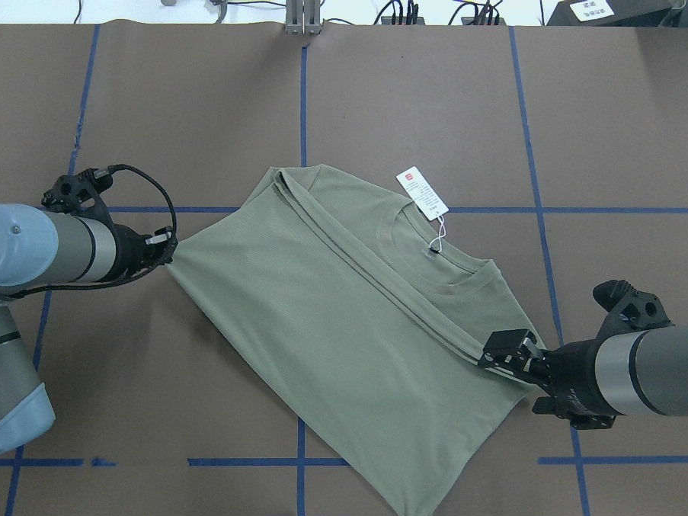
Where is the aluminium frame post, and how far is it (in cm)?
(302, 17), 99.1 cm
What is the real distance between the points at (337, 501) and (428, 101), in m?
0.698
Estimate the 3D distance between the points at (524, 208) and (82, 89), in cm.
81.9
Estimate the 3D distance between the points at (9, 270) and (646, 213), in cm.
93.9
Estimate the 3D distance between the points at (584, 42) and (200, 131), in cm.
75.3
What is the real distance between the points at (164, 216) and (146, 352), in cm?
22.9
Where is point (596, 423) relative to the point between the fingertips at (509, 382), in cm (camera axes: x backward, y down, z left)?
8.2, 2.7, -6.6
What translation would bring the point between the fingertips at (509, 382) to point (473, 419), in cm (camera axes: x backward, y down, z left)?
-9.2, 7.1, 1.8
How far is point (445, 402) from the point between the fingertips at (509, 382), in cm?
12.7
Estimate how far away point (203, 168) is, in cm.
92.9
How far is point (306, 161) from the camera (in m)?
0.932
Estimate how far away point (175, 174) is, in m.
0.925
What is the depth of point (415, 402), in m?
0.761
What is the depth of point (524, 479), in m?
0.754
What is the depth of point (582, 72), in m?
1.007
